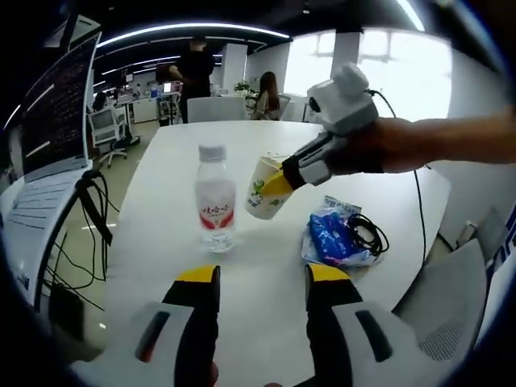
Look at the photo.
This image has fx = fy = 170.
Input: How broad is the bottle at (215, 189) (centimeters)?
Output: 4.9
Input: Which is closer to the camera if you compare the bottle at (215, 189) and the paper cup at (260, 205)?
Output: bottle
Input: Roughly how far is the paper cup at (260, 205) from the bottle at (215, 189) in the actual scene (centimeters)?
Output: 7.9
